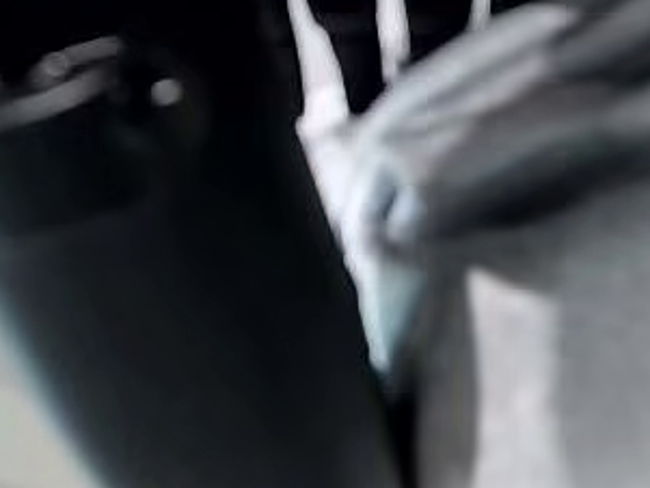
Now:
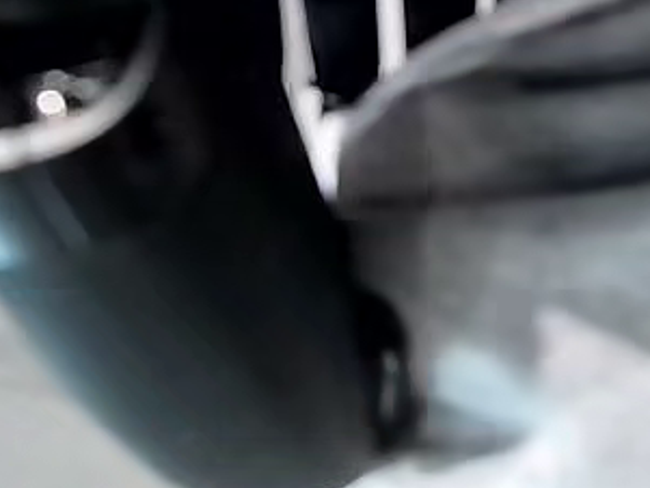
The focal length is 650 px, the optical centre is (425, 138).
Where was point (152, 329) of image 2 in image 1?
on the gripper
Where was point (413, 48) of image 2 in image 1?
on the gripper
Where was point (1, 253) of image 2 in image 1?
on the gripper
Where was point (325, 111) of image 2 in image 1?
out of view
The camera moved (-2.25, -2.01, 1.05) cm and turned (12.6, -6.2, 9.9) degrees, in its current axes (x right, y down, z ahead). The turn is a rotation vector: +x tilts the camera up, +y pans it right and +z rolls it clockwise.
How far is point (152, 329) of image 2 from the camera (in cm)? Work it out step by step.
Same point in image 1: it moves with the camera, so can't triangulate
Depth ≈ 6.9 cm
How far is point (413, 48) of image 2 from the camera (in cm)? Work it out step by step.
Same point in image 1: it moves with the camera, so can't triangulate
Depth ≈ 10.1 cm
